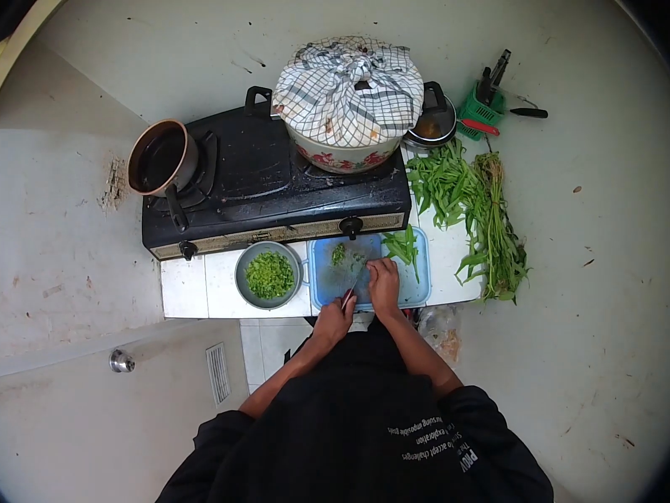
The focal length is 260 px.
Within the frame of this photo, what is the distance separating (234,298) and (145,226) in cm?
33.2

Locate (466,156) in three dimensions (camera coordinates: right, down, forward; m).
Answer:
(0.413, -0.299, 0.692)

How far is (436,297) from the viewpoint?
2.136 feet

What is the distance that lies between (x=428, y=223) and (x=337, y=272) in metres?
0.28

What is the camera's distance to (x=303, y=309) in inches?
26.17

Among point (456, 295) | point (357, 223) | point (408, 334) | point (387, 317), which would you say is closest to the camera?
point (408, 334)

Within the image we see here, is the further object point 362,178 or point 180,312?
point 180,312

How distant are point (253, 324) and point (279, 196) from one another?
109.5 cm

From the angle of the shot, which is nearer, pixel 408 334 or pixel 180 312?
pixel 408 334

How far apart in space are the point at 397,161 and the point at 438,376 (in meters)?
0.46

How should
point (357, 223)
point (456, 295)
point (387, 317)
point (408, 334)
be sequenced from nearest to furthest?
point (408, 334), point (387, 317), point (357, 223), point (456, 295)

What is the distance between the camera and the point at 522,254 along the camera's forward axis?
1.923 ft

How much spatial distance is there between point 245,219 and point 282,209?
0.293ft

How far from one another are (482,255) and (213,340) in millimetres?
1193

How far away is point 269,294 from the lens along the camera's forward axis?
2.077 feet

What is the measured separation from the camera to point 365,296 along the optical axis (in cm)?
62.6

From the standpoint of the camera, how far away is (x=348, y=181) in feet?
1.84

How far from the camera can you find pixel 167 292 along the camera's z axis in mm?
673

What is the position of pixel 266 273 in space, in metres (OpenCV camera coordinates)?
(-0.168, 0.053, 0.613)

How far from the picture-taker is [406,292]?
2.126 ft

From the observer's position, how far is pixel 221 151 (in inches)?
22.32

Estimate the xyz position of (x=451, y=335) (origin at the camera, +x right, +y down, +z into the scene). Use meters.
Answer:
(0.539, 0.376, 1.048)

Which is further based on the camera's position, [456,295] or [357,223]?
[456,295]
